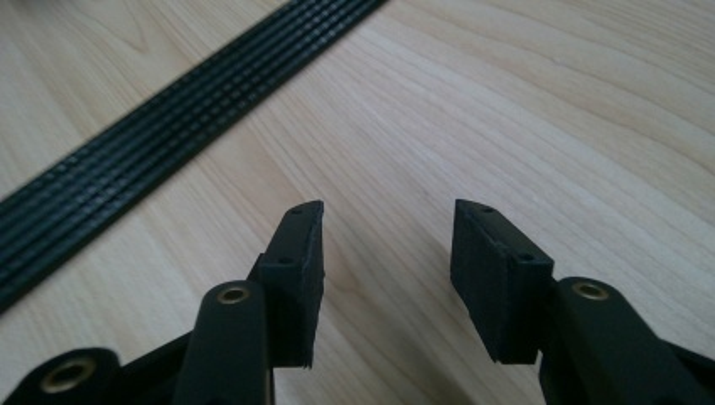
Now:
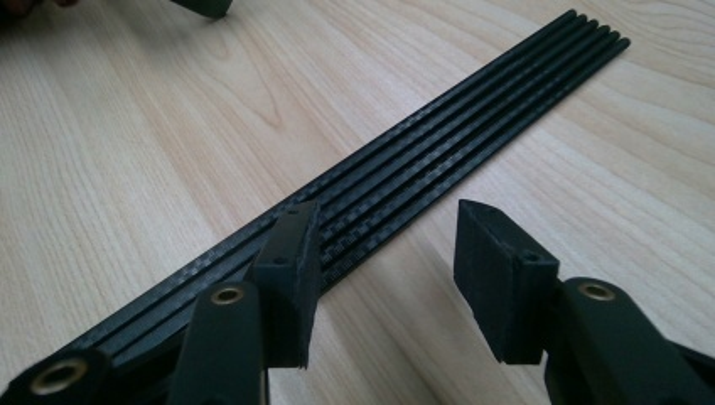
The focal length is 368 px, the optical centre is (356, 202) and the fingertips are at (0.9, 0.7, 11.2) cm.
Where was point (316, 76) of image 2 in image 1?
[177, 5]
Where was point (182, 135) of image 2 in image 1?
[58, 66]
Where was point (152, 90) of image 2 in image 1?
[30, 31]
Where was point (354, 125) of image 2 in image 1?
[208, 40]
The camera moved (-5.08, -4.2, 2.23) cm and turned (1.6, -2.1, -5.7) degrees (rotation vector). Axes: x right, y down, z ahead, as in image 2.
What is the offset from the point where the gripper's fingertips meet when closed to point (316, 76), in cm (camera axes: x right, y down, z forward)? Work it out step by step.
Match in image 1: (177, 5)
Lens distortion: small
With the camera's turn undone = (177, 5) rotated by (-1.6, 2.1, 5.7) degrees = (215, 5)
Shift in x = 215 − 316 = -101 px
Pixels from centre = 215 − 356 = -141 px
Depth = (focal length × move right − pixels from centre × move ahead) / shift = (368 × (-5.08) − (-141) × 2.23) / (-101) = (-1869.44 − (-314.43)) / (-101) = -1555.01 / (-101) = 15.4 cm
Right of the camera = (x − centre x) × depth / focal length = (316 − 356) × 15.4 / 368 = -1.7 cm
Down from the camera = (y − centre y) × depth / focal length = (76 − 202) × 15.4 / 368 = -5.3 cm
From the fingertips = (right, down, depth) − fingertips = (-1.7, -5.3, 15.4) − (0.9, 0.7, 11.2) = (-2.6, -6.0, 4.2) cm
Between the fingers? no
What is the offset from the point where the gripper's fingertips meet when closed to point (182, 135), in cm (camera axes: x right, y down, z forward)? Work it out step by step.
Match in image 1: (58, 66)
Lens distortion: small
With the camera's turn undone = (58, 66) rotated by (-1.6, 2.1, 5.7) degrees = (96, 54)
Shift in x = 96 − 182 = -86 px
Pixels from centre = 96 − 356 = -260 px
Depth = (focal length × move right − pixels from centre × move ahead) / shift = (368 × (-5.08) − (-260) × 2.23) / (-86) = (-1869.44 − (-579.8)) / (-86) = -1289.64 / (-86) = 15.0 cm
Right of the camera = (x − centre x) × depth / focal length = (182 − 356) × 15.0 / 368 = -7.1 cm
Down from the camera = (y − centre y) × depth / focal length = (135 − 202) × 15.0 / 368 = -2.7 cm
From the fingertips = (right, down, depth) − fingertips = (-7.1, -2.7, 15.0) − (0.9, 0.7, 11.2) = (-8.0, -3.4, 3.8) cm
Between the fingers? no
